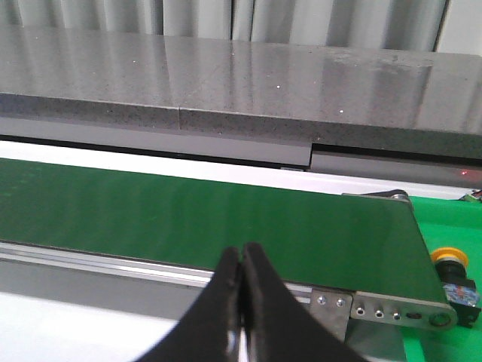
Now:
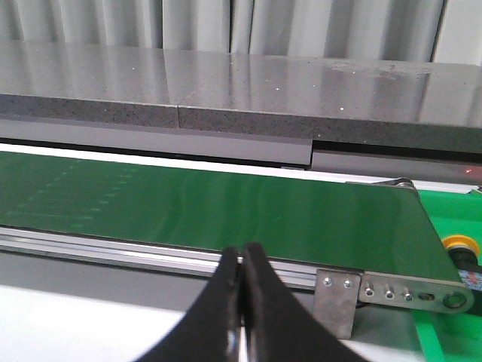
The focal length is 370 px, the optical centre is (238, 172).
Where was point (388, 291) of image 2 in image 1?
[378, 310]
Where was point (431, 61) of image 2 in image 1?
[434, 50]
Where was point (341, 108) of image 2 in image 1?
[341, 111]
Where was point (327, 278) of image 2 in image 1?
[321, 297]
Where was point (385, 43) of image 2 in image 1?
[389, 31]
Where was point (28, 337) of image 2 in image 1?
[43, 347]
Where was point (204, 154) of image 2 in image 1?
[205, 153]
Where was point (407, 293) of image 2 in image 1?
[396, 313]
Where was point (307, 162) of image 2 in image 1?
[306, 163]
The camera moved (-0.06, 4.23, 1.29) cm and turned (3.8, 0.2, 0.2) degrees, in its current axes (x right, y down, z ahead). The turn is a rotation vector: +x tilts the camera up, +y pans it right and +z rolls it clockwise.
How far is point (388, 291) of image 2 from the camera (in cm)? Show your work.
Same point in image 1: (378, 310)
Lens distortion: small
Without the rotation = (378, 310) rotated by (-3.8, -0.2, -0.2) degrees = (381, 338)
Disparity in y = 338 - 291 = 47 px
Pixels from centre = 338 - 172 = 166 px
Depth = (focal length × move down - pixels from centre × move ahead) / disparity = (370 × 4.23 - 166 × 1.29) / 47 = (1565.1 - 214.14) / 47 = 1350.96 / 47 = 28.7 cm
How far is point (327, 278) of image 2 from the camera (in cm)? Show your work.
Same point in image 1: (321, 297)
Lens distortion: small
Without the rotation = (321, 297) rotated by (-3.8, -0.2, -0.2) degrees = (322, 325)
Disparity in y = 325 - 278 = 47 px
Pixels from centre = 325 - 172 = 153 px
Depth = (focal length × move down - pixels from centre × move ahead) / disparity = (370 × 4.23 - 153 × 1.29) / 47 = (1565.1 - 197.37) / 47 = 1367.73 / 47 = 29.1 cm
